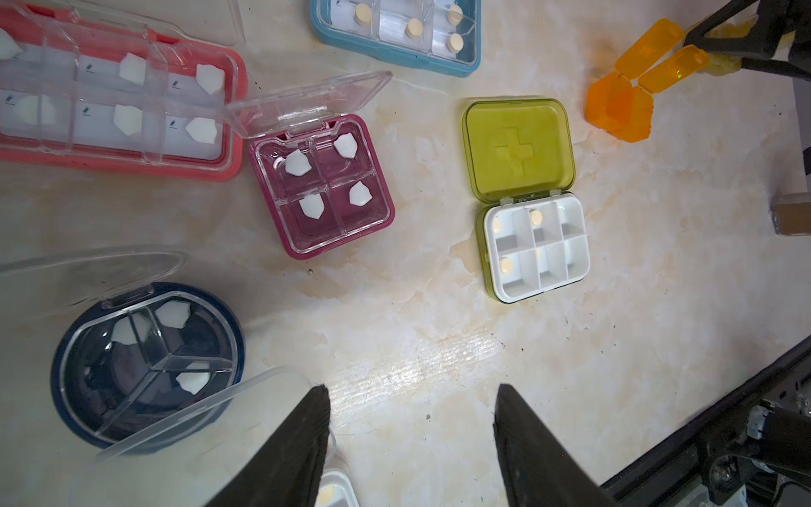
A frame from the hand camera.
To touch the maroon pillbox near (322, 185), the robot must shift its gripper 51 mm left, 42 mm up and 104 mm forward.
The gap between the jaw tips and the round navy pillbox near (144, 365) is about 131 mm.
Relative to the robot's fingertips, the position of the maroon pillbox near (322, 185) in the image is higher.
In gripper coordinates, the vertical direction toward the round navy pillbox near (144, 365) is down.
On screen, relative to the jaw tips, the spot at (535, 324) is higher.
